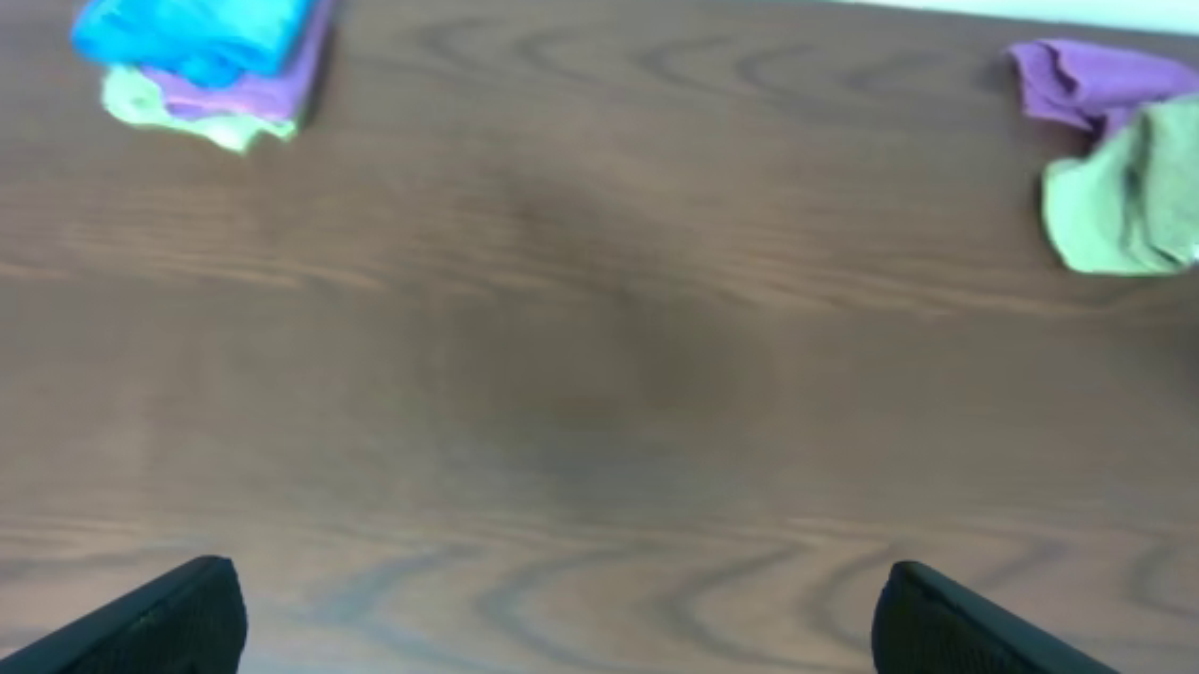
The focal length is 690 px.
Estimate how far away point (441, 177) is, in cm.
54.3
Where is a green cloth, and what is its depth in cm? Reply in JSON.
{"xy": [1136, 200], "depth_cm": 58.3}
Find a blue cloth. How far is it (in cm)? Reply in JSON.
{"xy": [200, 22], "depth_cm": 46.1}
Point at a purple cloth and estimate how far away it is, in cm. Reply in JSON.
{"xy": [1089, 83], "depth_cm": 61.3}
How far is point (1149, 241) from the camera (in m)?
0.575
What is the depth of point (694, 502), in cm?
46.6
